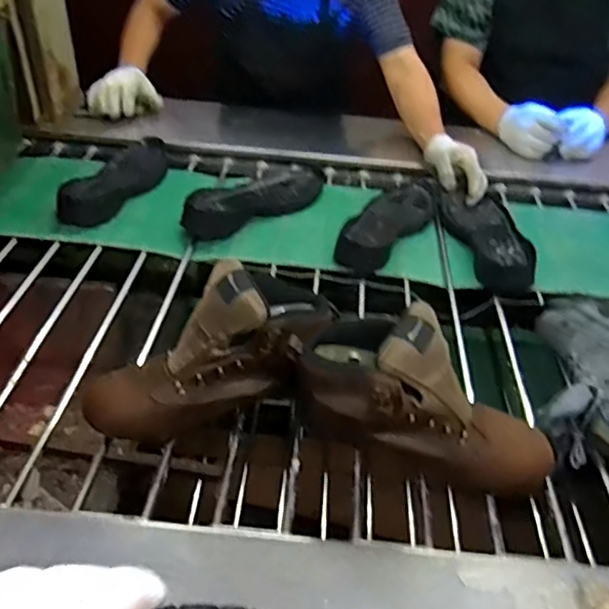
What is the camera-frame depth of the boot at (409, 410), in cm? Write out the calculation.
Opposite edges: (342, 319), (499, 495)
True span across the line of sight ≈ 24.3 cm
Span in the image = √((499 - 342)² + (495 - 319)²) = 236 px
Focal length ≈ 570 px
Distance from the camera = focal length · true span / span in the image = 570 · 24.3 / 236 = 58.7 cm
